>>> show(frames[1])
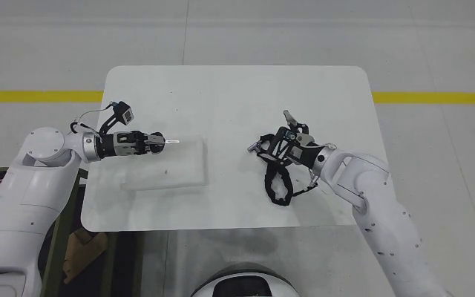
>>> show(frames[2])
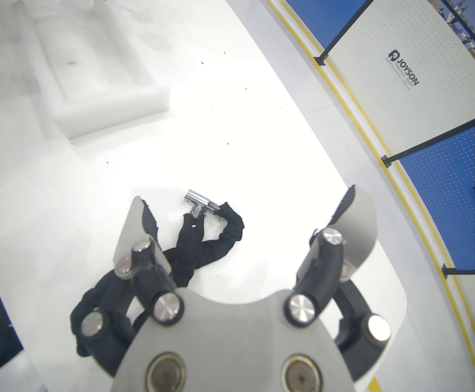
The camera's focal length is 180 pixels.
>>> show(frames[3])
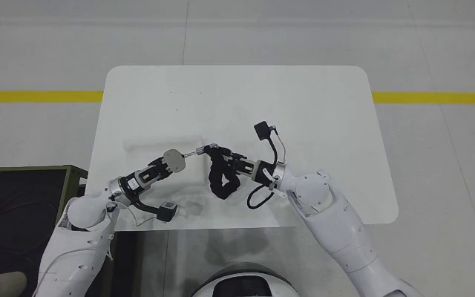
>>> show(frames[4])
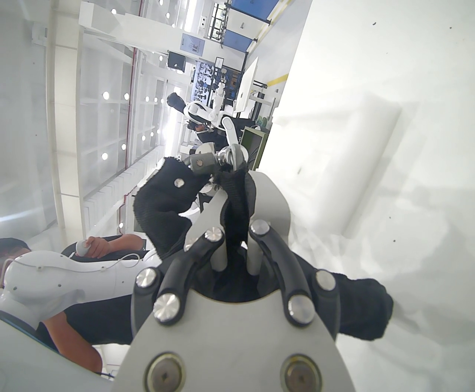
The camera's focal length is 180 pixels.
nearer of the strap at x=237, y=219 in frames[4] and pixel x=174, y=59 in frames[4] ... the strap at x=237, y=219 in frames[4]
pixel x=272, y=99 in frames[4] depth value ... 2747 mm
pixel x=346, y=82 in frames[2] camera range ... 2054 mm
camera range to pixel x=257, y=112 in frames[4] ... 3417 mm
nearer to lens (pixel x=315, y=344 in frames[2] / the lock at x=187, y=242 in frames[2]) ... pixel x=315, y=344 in frames[2]
